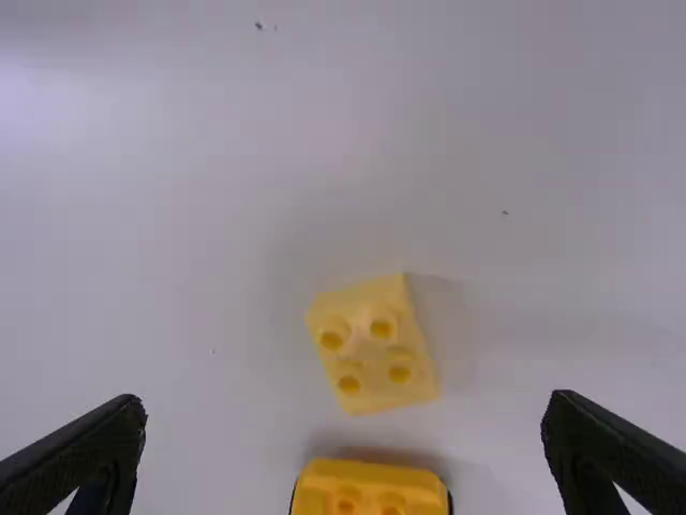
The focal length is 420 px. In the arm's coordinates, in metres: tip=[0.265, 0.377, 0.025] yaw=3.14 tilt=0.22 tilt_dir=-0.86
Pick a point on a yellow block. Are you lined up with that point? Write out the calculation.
Yellow block: at (362, 326)
Where the gripper would land: (365, 341)
Offset right in the image ≈ -0.001 m
Offset up in the image ≈ 0.005 m
Image right, in the arm's axes = (cos(yaw), sin(yaw)) = (cos(3.14), sin(3.14)) = (-1.000, 0.002)
Image up, in the arm's axes = (-sin(yaw), cos(yaw)) = (-0.002, -1.000)
Move = offset right · image right + offset up · image up = -0.001 · (-1.000, 0.002) + 0.005 · (-0.002, -1.000) = (0.001, -0.005) m
Target = tip + move = (0.265, 0.377) + (0.001, -0.005) = (0.266, 0.372) m
Distance to move = √(0.001² + (-0.005)²) = 0.005 m
Lined up (within 0.02 m)? 0.005 < 0.02, so yes
